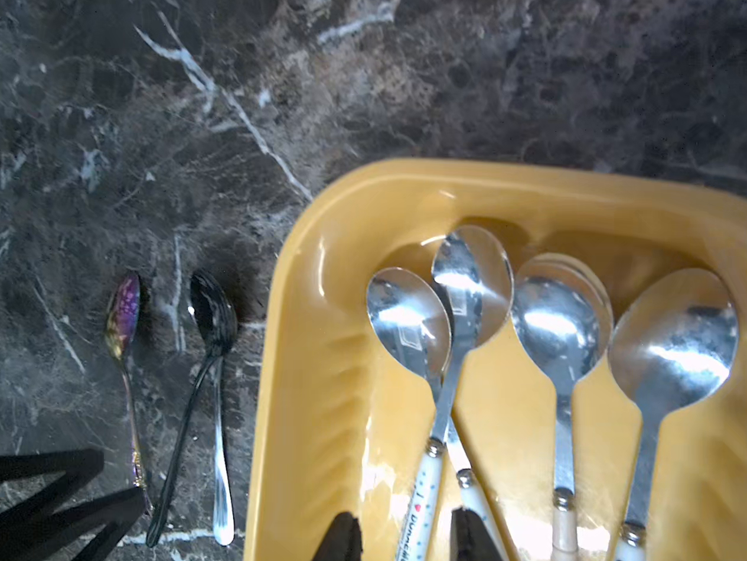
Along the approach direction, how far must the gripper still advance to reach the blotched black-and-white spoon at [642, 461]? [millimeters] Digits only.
50
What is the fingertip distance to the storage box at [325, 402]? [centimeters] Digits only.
8.9
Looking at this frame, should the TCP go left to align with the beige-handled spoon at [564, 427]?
No.
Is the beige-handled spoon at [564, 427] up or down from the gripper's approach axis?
down
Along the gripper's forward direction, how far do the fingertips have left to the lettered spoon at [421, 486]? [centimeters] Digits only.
6.7
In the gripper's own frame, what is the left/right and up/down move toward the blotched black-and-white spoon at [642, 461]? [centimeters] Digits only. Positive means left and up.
[-9.3, -3.4]
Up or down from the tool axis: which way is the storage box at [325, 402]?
down
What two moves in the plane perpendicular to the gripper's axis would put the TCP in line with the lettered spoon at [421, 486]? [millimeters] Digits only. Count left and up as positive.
[-9, -68]
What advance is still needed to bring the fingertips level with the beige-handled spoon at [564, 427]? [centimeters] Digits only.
6.1
